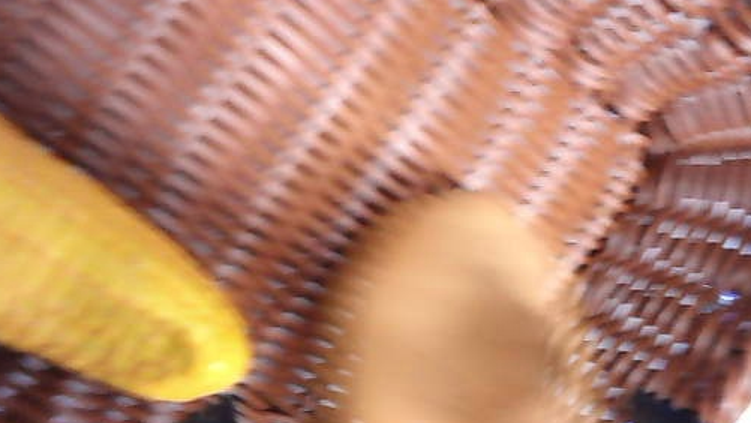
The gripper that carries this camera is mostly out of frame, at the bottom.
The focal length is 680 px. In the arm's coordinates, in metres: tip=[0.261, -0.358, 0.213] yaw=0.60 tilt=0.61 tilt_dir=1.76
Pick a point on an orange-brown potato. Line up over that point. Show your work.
Orange-brown potato: at (462, 381)
Spot straight below the gripper: (379, 414)
Gap right in the picture ≈ 0.024 m
Gap up in the picture ≈ 0.009 m
Picture right, in the arm's axes = (cos(yaw), sin(yaw)) = (cos(0.60), sin(0.60)) = (0.825, 0.565)
Picture up, in the arm's axes = (-sin(yaw), cos(yaw)) = (-0.565, 0.825)
Move = gap right × picture right + gap up × picture up = 0.024 × (0.825, 0.565) + 0.009 × (-0.565, 0.825) = (0.015, 0.021) m
Goal = tip + move = (0.261, -0.358) + (0.015, 0.021) = (0.276, -0.337) m
Distance to move = √(0.015² + 0.021²) = 0.026 m
Lined up before moving (within 0.02 m)? 0.026 ≥ 0.02, so no
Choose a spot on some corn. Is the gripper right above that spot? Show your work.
Corn: at (80, 260)
Spot straight below the gripper: (379, 414)
Gap right in the picture ≈ -0.074 m
Gap up in the picture ≈ 0.036 m
Picture right, in the arm's axes = (cos(yaw), sin(yaw)) = (cos(0.60), sin(0.60)) = (0.825, 0.565)
Picture up, in the arm's axes = (-sin(yaw), cos(yaw)) = (-0.565, 0.825)
Move = gap right × picture right + gap up × picture up = -0.074 × (0.825, 0.565) + 0.036 × (-0.565, 0.825) = (-0.081, -0.012) m
Goal = tip + move = (0.261, -0.358) + (-0.081, -0.012) = (0.180, -0.370) m
Distance to move = √((-0.081)² + (-0.012)²) = 0.082 m
Lined up (within 0.02 m)? 0.082 ≥ 0.02, so no
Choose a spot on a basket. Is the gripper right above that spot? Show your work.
Basket: at (693, 141)
Spot straight below the gripper: (379, 414)
Gap right in the picture ≈ 0.107 m
Gap up in the picture ≈ 0.089 m
Picture right, in the arm's axes = (cos(yaw), sin(yaw)) = (cos(0.60), sin(0.60)) = (0.825, 0.565)
Picture up, in the arm's axes = (-sin(yaw), cos(yaw)) = (-0.565, 0.825)
Move = gap right × picture right + gap up × picture up = 0.107 × (0.825, 0.565) + 0.089 × (-0.565, 0.825) = (0.038, 0.134) m
Goal = tip + move = (0.261, -0.358) + (0.038, 0.134) = (0.299, -0.224) m
Distance to move = √(0.038² + 0.134²) = 0.139 m
Lined up (within 0.02 m)? 0.139 ≥ 0.02, so no
